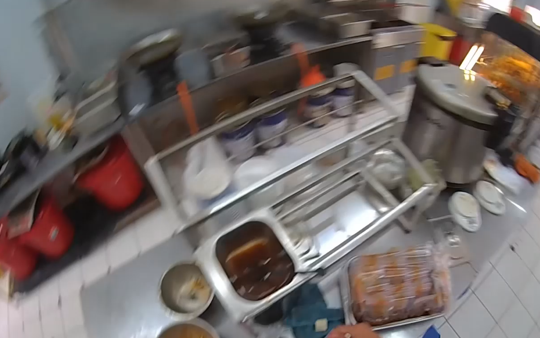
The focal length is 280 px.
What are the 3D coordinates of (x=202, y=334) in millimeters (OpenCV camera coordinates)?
(-189, 439, 628)

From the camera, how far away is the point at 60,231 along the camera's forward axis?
157.7 centimetres

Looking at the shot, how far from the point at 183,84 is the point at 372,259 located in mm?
1414

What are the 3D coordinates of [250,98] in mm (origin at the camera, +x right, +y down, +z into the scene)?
(-157, -556, 2115)

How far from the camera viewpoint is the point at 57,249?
159.7cm

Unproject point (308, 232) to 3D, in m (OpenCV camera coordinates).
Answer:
(0.119, 0.196, 0.836)

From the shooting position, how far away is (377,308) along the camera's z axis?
56.6 cm

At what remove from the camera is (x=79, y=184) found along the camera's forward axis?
1568 mm

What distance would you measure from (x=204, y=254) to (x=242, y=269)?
0.369 ft

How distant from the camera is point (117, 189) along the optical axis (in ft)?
5.79

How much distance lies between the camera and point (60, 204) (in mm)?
1545

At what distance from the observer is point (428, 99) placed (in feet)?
2.65

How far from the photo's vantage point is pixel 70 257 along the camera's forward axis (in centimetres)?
170.2

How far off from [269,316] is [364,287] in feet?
0.82

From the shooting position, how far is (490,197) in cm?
80.0
